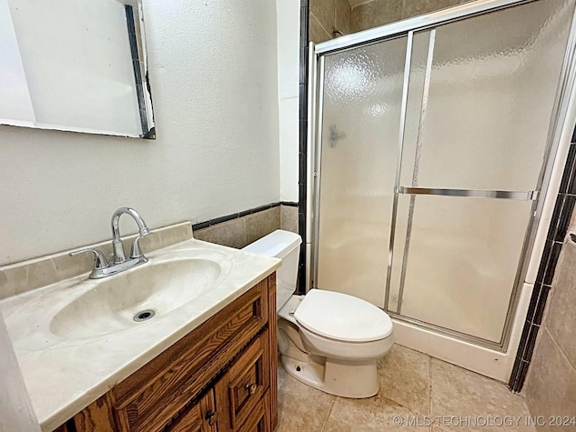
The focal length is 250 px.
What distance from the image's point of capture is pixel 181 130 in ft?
3.23

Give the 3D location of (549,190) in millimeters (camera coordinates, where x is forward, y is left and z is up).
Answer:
(1051, -1112, 108)

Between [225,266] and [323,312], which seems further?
[323,312]

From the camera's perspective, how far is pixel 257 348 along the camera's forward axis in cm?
82

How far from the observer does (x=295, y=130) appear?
148 cm

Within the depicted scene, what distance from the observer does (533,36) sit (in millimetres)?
1045

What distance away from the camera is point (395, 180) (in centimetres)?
146

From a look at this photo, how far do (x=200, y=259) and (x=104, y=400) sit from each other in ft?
1.57

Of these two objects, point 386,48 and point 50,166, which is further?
point 386,48

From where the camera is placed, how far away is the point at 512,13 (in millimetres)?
1049

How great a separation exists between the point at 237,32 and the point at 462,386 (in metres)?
2.09

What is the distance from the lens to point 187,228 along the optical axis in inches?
40.6

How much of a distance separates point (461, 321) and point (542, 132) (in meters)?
1.04

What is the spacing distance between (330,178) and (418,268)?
78 centimetres

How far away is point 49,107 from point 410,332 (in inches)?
75.7

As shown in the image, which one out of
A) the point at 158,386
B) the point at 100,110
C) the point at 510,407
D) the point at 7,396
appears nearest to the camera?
the point at 7,396

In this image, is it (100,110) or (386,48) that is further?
(386,48)

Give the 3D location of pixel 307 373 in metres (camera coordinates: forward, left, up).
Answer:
(1.31, -0.10, -0.83)

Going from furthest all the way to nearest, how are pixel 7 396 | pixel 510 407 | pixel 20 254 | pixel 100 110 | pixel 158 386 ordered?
pixel 510 407
pixel 100 110
pixel 20 254
pixel 158 386
pixel 7 396

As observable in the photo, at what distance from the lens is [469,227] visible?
1334mm

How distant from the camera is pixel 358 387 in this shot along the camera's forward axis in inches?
47.3

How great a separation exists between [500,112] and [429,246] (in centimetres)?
76

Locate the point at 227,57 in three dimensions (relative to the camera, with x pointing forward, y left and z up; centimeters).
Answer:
(113, 28, 73)
